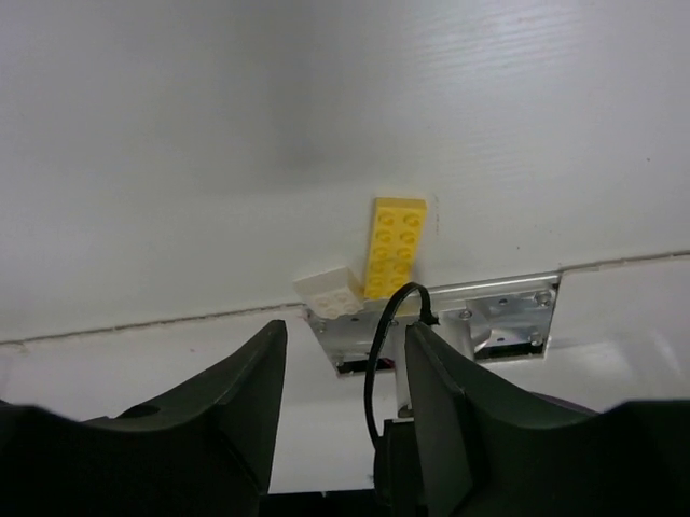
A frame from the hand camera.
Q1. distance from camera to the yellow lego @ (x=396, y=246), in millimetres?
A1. 287 mm.

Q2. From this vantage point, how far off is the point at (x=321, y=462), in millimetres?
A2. 682 mm.

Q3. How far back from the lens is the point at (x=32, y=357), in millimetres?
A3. 418 mm.

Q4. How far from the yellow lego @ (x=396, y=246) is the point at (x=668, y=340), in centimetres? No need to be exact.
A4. 29 cm.

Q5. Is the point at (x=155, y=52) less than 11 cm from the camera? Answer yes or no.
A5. No.

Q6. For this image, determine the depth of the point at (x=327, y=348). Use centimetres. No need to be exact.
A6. 36 cm.

